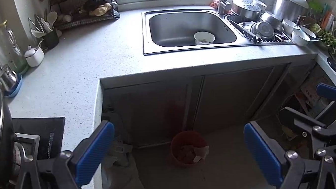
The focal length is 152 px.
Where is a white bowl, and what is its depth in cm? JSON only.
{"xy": [204, 38], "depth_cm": 87.0}
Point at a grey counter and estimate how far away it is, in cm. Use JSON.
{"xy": [80, 64], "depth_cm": 46.7}
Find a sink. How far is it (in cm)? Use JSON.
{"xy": [192, 30], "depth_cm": 88.4}
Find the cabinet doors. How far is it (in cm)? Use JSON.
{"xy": [195, 99], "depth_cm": 64.8}
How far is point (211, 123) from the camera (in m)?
0.898
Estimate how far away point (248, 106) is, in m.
0.866
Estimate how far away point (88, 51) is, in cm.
52.1
